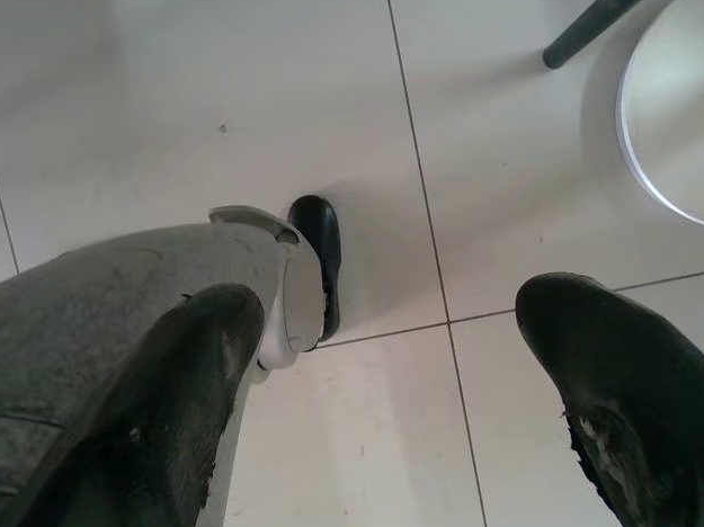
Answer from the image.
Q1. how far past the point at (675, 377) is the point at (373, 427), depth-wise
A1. 58.2 cm

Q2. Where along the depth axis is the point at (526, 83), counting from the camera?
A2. 58.7 cm

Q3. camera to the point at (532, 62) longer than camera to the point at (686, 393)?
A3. yes

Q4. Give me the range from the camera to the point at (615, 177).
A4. 58.2 cm

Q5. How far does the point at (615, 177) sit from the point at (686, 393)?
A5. 61.3 cm

